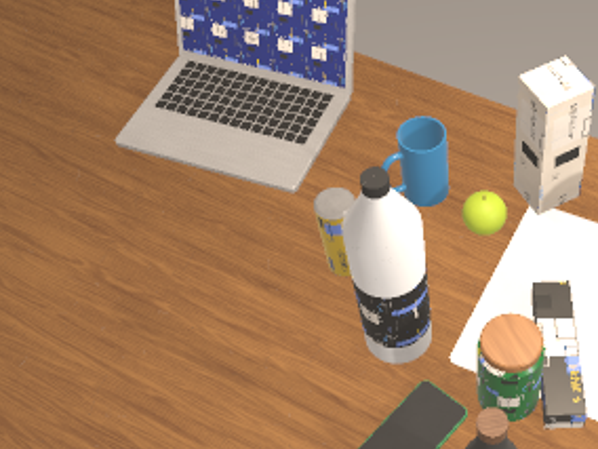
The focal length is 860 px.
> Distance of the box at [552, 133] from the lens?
~1.07 m
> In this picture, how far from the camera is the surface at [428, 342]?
~1.09 m
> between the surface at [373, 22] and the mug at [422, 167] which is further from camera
the surface at [373, 22]
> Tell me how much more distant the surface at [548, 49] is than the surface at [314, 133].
~1.32 m
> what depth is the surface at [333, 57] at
~1.37 m
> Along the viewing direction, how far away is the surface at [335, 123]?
~1.36 m
